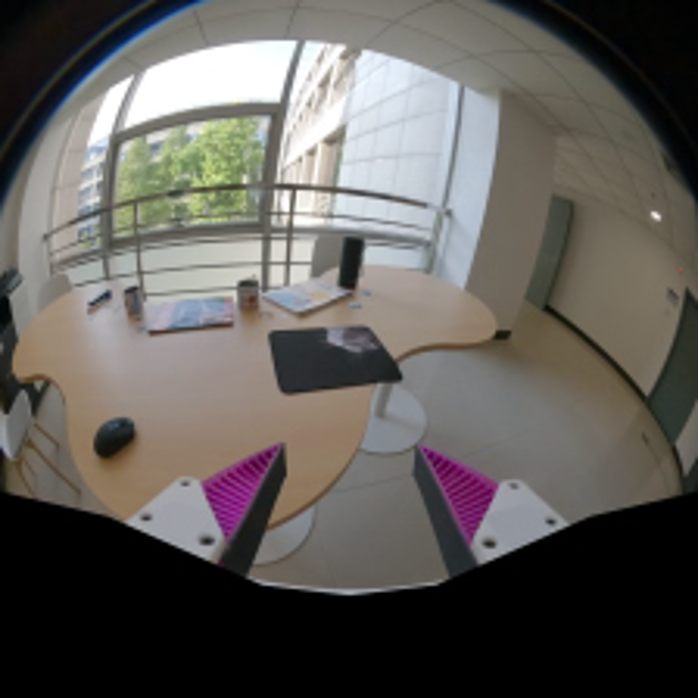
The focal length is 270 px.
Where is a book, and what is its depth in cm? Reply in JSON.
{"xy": [188, 313], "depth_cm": 75.3}
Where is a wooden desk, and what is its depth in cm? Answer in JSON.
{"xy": [188, 391], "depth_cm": 50.2}
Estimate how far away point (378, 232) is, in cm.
227.4
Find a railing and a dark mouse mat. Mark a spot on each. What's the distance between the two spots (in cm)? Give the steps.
Railing: pixel (219, 204), depth ≈ 168.9 cm
Dark mouse mat: pixel (331, 356), depth ≈ 67.7 cm
Difference across the image ≈ 146.2 cm
Depth difference = 168.9 - 67.7 = 101.2 cm
Straight-line distance = √(difference across the image² + depth difference²) = √(146.2² + 101.2²) = 177.8 cm
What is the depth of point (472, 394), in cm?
182.4
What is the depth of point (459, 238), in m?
2.117
